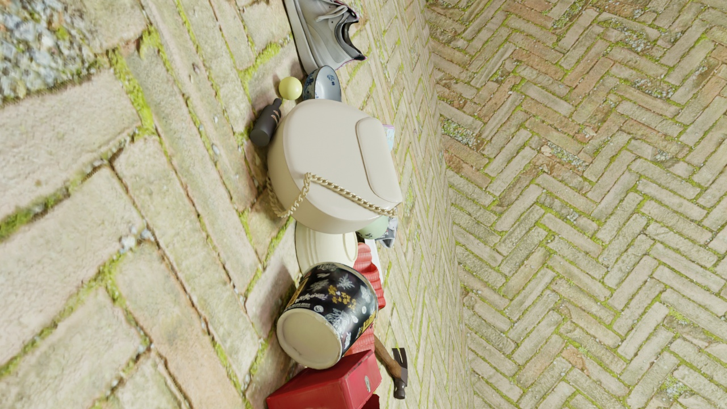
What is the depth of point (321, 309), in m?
0.73
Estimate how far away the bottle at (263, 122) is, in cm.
81.0
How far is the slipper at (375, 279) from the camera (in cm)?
102.7
